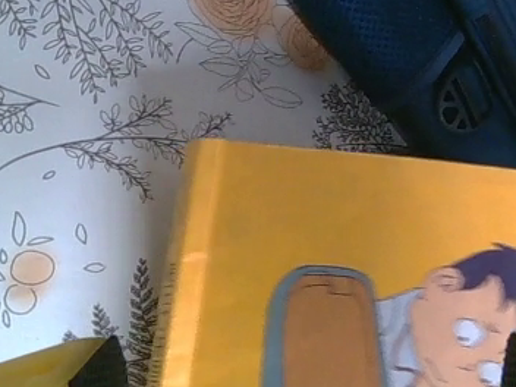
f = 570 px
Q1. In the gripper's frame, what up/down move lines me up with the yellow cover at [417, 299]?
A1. You'd move 32 millimetres down.

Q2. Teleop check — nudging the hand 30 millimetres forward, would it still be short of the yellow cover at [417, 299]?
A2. Yes.

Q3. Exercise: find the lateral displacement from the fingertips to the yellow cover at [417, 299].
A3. 29 millimetres right, roughly.

